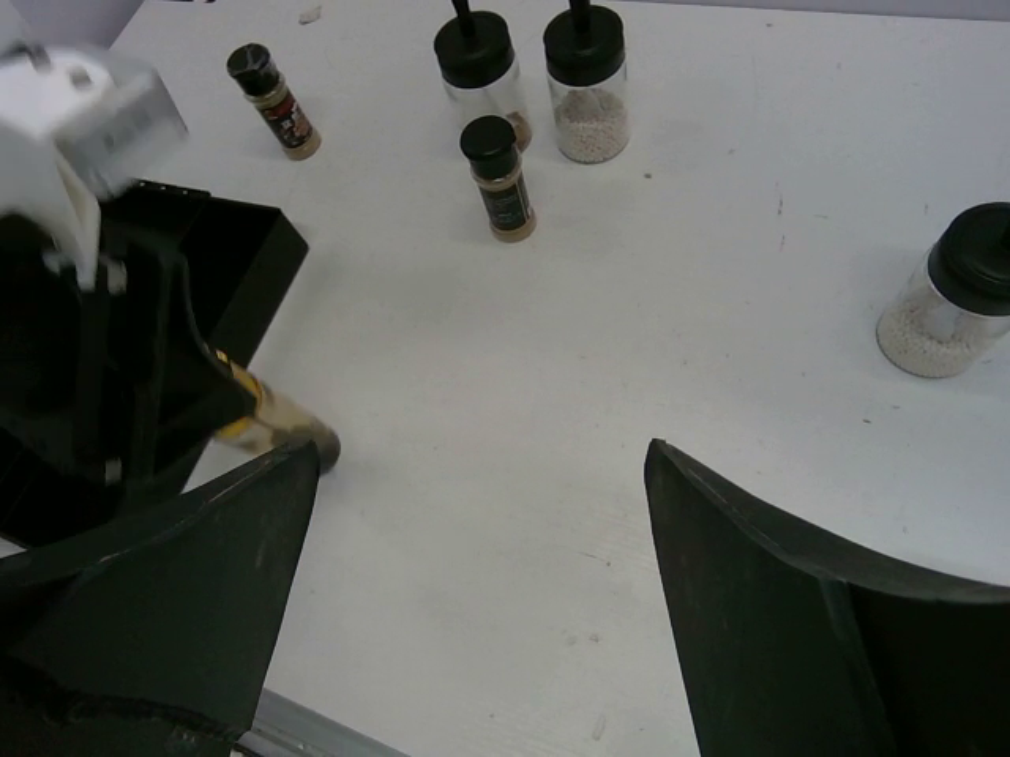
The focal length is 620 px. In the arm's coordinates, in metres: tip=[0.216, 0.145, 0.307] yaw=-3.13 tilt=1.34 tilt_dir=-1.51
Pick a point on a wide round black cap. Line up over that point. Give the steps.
Wide round black cap: pixel (969, 259)
Going straight down, the gripper lands at: (587, 600)
Gap right in the image ≈ 0.229 m
Gap up in the image ≈ 0.163 m
Image right, in the arm's axes = (cos(yaw), sin(yaw)) = (cos(-3.13), sin(-3.13)) = (-1.000, -0.012)
Image up, in the arm's axes = (-sin(yaw), cos(yaw)) = (0.012, -1.000)
Move = gap right * image right + gap up * image up = 0.229 * (-1.000, -0.012) + 0.163 * (0.012, -1.000) = (-0.227, -0.166) m
Goal = tip + move = (0.216, 0.145) + (-0.227, -0.166) = (-0.011, -0.021) m
Length of the move = sqrt((-0.227)^2 + (-0.166)^2) = 0.281 m
Already lined up (within 0.02 m)? 0.281 >= 0.02, so no
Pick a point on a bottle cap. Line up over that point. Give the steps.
Bottle cap: pixel (584, 38)
Going straight down, the gripper lands at: (587, 600)
Gap right in the image ≈ 0.028 m
Gap up in the image ≈ 0.386 m
Image right, in the arm's axes = (cos(yaw), sin(yaw)) = (cos(-3.13), sin(-3.13)) = (-1.000, -0.012)
Image up, in the arm's axes = (-sin(yaw), cos(yaw)) = (0.012, -1.000)
Move = gap right * image right + gap up * image up = 0.028 * (-1.000, -0.012) + 0.386 * (0.012, -1.000) = (-0.023, -0.386) m
Goal = tip + move = (0.216, 0.145) + (-0.023, -0.386) = (0.193, -0.241) m
Length of the move = sqrt((-0.023)^2 + (-0.386)^2) = 0.387 m
Already lined up (within 0.02 m)? 0.387 >= 0.02, so no
